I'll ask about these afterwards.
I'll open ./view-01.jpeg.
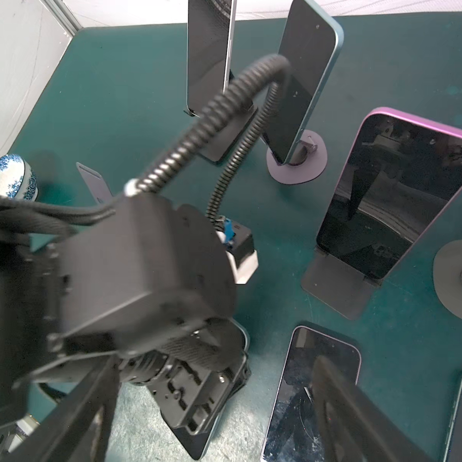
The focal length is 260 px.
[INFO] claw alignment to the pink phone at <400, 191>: right 13.9 cm / up 2.0 cm
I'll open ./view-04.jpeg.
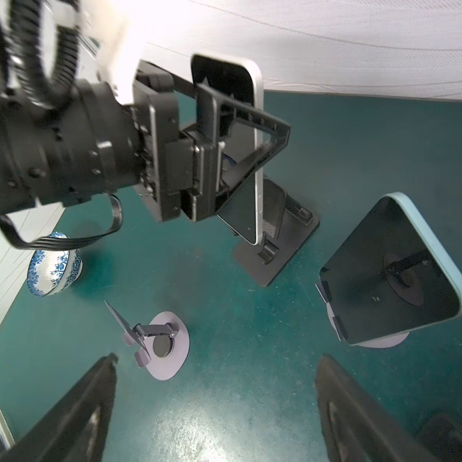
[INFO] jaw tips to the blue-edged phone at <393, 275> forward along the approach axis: 7.0 cm
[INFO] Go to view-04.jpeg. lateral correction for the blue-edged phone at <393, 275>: right
